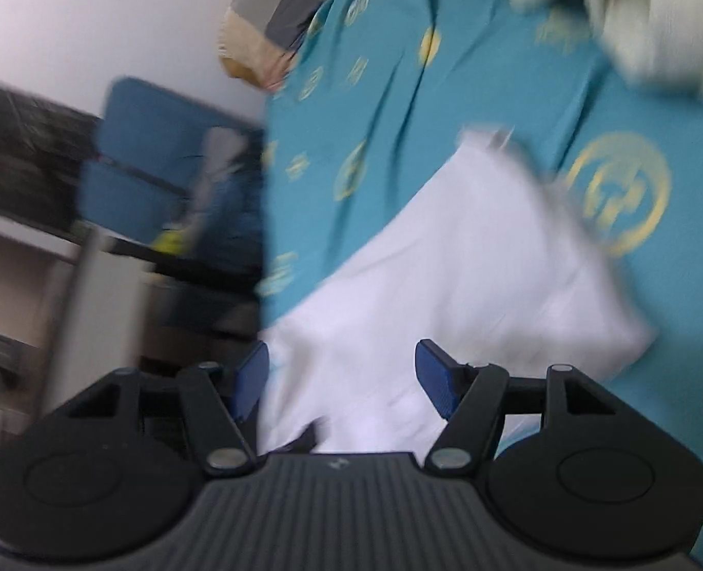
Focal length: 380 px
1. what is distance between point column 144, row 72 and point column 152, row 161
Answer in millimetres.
368
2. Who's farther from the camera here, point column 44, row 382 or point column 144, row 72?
point column 144, row 72
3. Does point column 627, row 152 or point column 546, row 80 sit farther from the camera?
point column 546, row 80
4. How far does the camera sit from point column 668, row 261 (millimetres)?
159
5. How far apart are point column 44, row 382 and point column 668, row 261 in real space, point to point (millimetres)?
896
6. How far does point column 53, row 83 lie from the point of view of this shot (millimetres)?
993
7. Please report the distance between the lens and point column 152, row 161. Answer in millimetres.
1317
